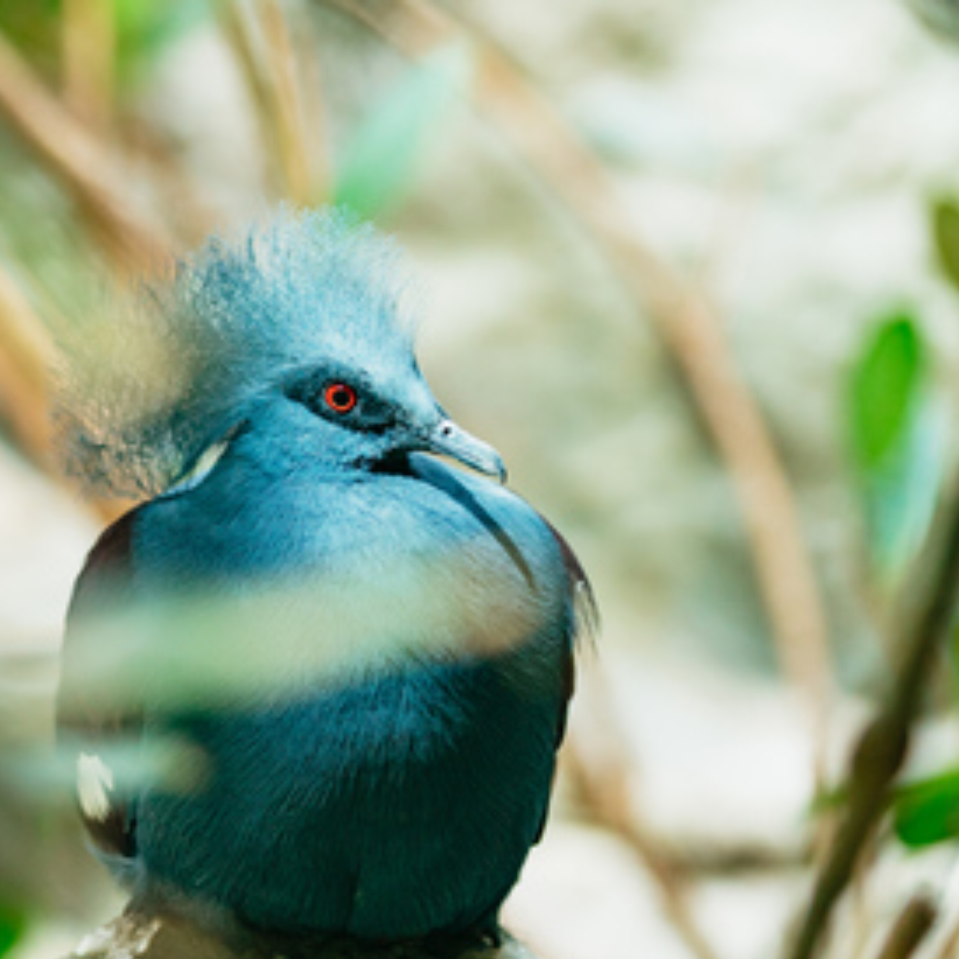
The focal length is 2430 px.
pixel (544,666) ↔ pixel (253,320) distance (centimetres): 18.9
dist pixel (537,561) to the blue bird at (306,603) (centimetres): 12.9
distance from camera to pixel (544,666) (centimetres): 101.2
